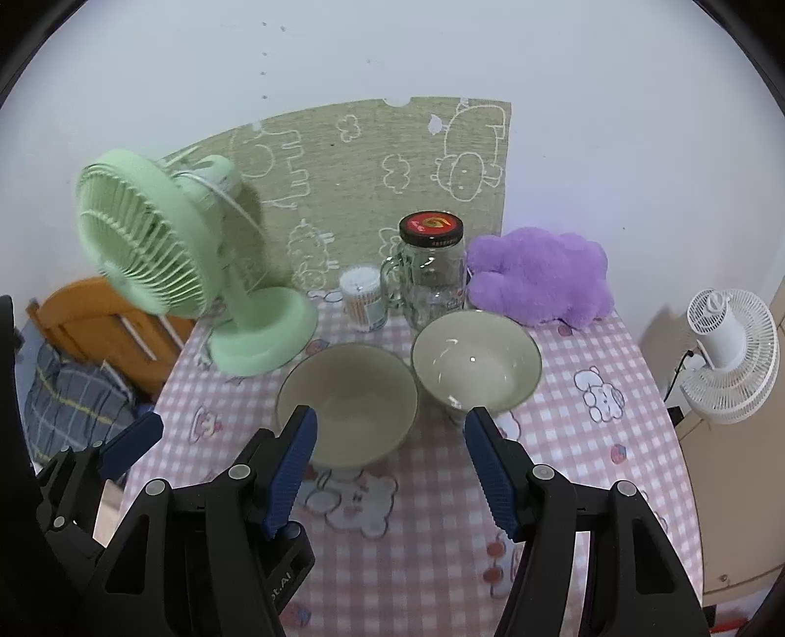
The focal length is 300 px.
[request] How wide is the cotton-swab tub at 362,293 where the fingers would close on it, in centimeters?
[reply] 5.3
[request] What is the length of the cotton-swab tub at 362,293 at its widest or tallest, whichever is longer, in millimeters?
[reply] 89
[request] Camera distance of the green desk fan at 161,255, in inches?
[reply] 7.4
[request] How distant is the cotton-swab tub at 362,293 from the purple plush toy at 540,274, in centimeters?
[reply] 22.8
